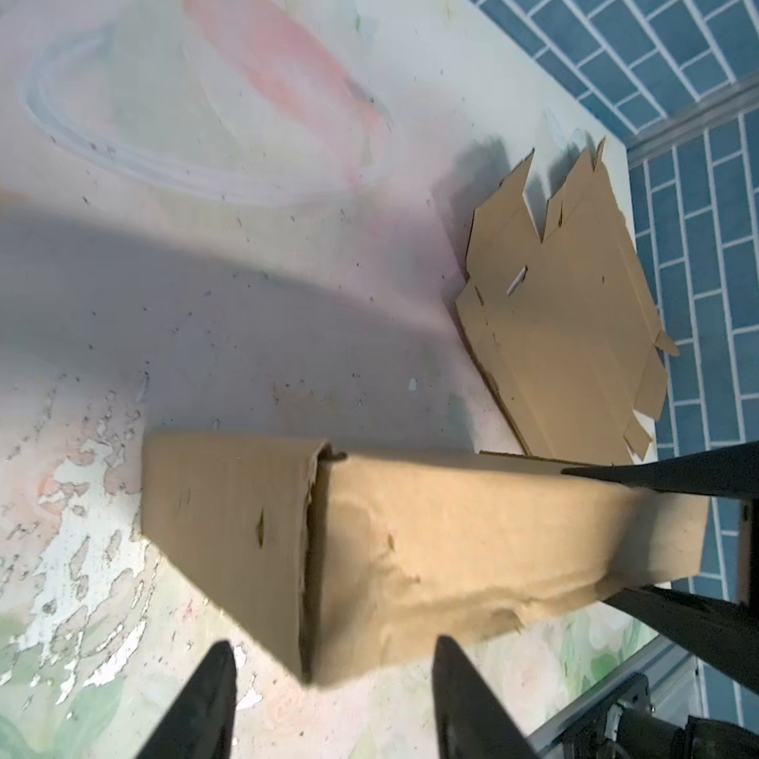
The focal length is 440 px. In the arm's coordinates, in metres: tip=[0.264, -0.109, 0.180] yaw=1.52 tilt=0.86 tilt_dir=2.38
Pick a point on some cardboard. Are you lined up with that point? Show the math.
Cardboard: at (357, 554)
Going straight down, the gripper lands at: (308, 650)
Offset right in the image ≈ 0.009 m
Offset up in the image ≈ 0.018 m
Image right, in the arm's axes = (cos(yaw), sin(yaw)) = (cos(1.52), sin(1.52)) = (0.051, 0.999)
Image up, in the arm's axes = (-sin(yaw), cos(yaw)) = (-0.999, 0.051)
Move = offset right * image right + offset up * image up = 0.009 * (0.051, 0.999) + 0.018 * (-0.999, 0.051) = (-0.018, 0.010) m
Goal = tip + move = (0.264, -0.109) + (-0.018, 0.010) = (0.246, -0.099) m
Distance to move = sqrt((-0.018)^2 + 0.010^2) = 0.021 m
Lined up (within 0.02 m)? 0.021 >= 0.02, so no
